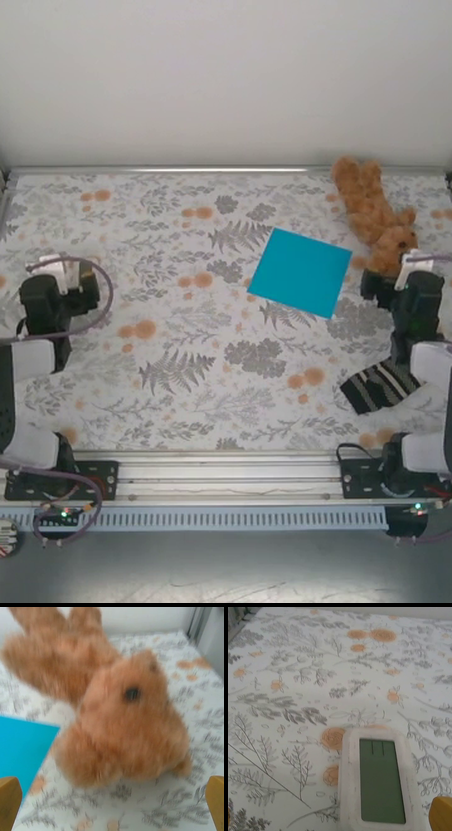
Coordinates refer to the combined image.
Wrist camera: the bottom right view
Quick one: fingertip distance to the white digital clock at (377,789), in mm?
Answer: 61
